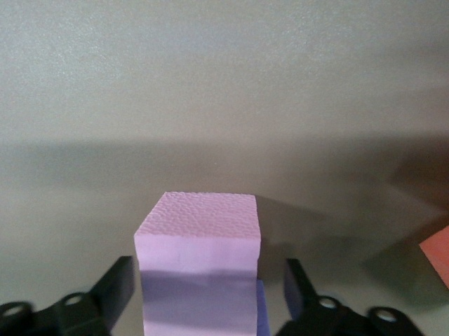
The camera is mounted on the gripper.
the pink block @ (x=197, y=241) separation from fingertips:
5.2cm
